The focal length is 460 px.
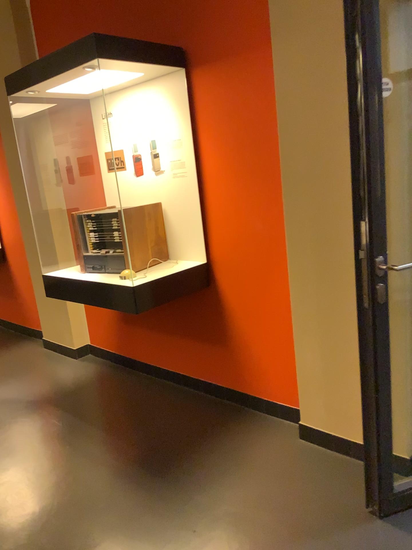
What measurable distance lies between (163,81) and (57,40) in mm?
1091

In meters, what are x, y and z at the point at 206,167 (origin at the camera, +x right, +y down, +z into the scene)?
(0.01, -0.58, 2.60)

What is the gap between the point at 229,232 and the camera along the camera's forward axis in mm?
2598

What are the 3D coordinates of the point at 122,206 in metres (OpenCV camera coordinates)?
(-0.50, -0.38, 2.77)

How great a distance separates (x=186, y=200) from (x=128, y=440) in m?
1.41

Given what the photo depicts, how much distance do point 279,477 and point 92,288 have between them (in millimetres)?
1368

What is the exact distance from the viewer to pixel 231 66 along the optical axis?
2318mm

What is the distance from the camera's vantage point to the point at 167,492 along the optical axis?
211 centimetres

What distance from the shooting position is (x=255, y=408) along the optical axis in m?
2.74

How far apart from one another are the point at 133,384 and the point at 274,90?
2.20 meters

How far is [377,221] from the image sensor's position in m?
1.63

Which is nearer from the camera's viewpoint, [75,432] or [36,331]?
[75,432]

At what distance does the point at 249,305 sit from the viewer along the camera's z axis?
2609 mm

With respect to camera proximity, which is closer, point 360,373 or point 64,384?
point 360,373

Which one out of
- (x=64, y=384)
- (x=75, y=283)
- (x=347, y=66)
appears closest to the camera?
(x=347, y=66)

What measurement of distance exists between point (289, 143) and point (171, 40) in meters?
1.03

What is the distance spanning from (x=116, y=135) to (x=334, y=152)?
1.61 metres

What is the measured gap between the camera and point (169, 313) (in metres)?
3.08

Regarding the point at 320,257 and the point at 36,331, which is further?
the point at 36,331

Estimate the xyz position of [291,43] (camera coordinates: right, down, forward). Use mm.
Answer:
(371, -965, 1947)

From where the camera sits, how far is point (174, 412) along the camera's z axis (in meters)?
2.83

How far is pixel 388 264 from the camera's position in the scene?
1.94m

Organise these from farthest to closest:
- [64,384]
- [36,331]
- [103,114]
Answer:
[36,331], [64,384], [103,114]
